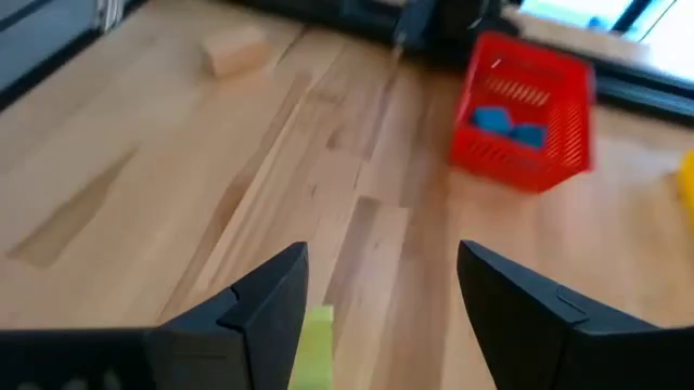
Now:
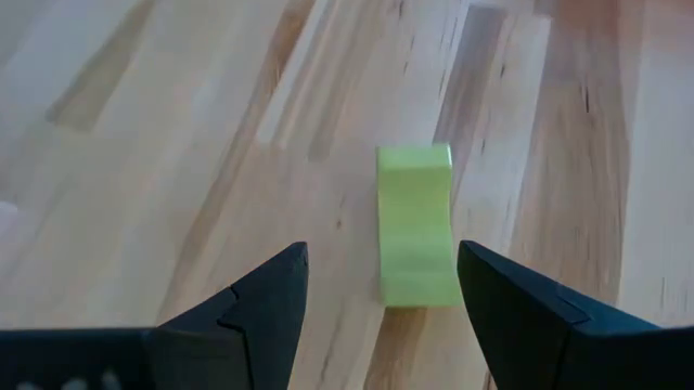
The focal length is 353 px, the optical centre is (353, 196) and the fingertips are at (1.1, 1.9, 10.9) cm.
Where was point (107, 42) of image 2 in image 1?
[77, 194]
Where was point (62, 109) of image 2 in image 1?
[25, 249]
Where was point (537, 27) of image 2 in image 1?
[400, 215]
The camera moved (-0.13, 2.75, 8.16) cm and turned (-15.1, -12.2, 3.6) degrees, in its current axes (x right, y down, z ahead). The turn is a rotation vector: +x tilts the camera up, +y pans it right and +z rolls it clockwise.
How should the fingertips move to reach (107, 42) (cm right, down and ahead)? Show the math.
Match in image 1: (77, 194)
Lens distortion: small
Corrected for the turn = (77, 194) rotated by (15.1, 12.2, -3.6) degrees = (174, 118)
Disparity in y = 118 - 42 = 76 px
Pixels from centre = 118 - 196 = -78 px
Depth = (focal length * move down - pixels from centre * move ahead) / disparity = (353 * 2.75 - (-78) * 8.16) / 76 = (970.75 - (-636.48)) / 76 = 1607.23 / 76 = 21.1 cm
Right of the camera ~ -14.9 cm
Down from the camera ~ -9.4 cm
From the fingertips = (right, down, depth) - fingertips = (-14.9, -9.4, 21.1) - (1.1, 1.9, 10.9) = (-16.0, -11.3, 10.2) cm
Between the fingers? no
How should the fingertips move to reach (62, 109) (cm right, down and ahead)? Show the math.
Match in image 1: (25, 249)
Lens distortion: small
Corrected for the turn = (25, 249) rotated by (15.1, 12.2, -3.6) degrees = (146, 169)
Disparity in x = 146 - 62 = 84 px
Pixels from centre = 146 - 353 = -207 px
Depth = (focal length * move right - pixels from centre * move ahead) / disparity = (353 * (-0.13) - (-207) * 8.16) / 84 = (-45.89 - (-1689.12)) / 84 = 1643.23 / 84 = 19.6 cm
Right of the camera ~ -16.4 cm
Down from the camera ~ -4.9 cm
From the fingertips = (right, down, depth) - fingertips = (-16.4, -4.9, 19.6) - (1.1, 1.9, 10.9) = (-17.5, -6.8, 8.7) cm
Between the fingers? no
